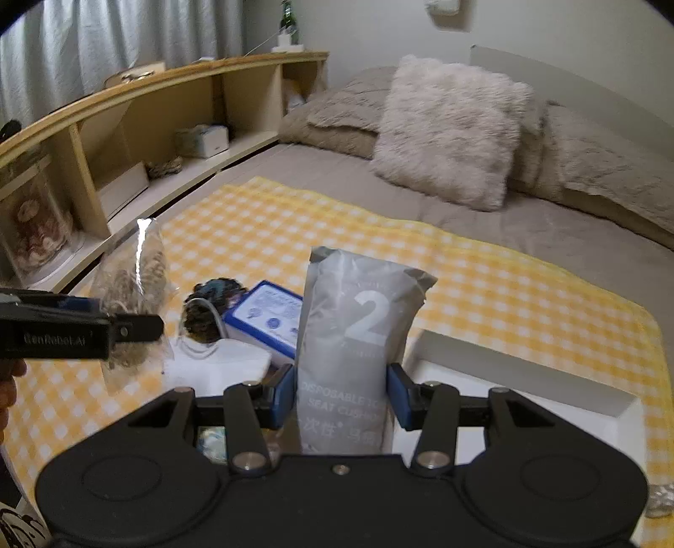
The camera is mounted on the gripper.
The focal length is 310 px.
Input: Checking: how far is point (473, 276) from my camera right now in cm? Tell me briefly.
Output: Somewhere near 48.6 cm.
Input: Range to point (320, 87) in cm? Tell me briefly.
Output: Approximately 108.8 cm.
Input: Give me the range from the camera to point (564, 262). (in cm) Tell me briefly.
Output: Its depth is about 51.9 cm.
